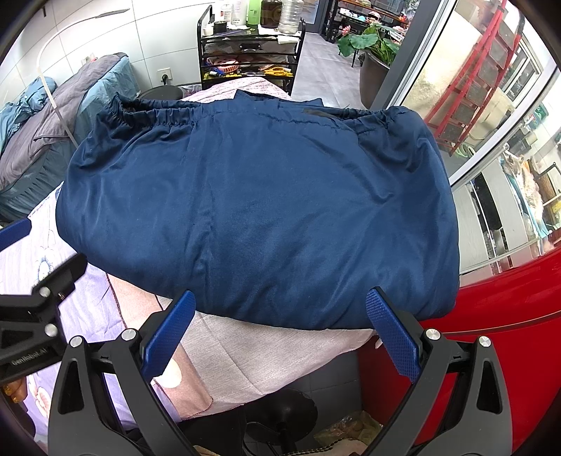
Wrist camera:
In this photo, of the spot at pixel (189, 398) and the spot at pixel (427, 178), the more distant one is the spot at pixel (189, 398).
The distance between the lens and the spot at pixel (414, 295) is 16.7 centimetres.
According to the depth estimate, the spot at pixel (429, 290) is 16.5 centimetres from the camera.
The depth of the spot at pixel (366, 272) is 17.8 centimetres.
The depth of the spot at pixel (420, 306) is 16.7 centimetres.
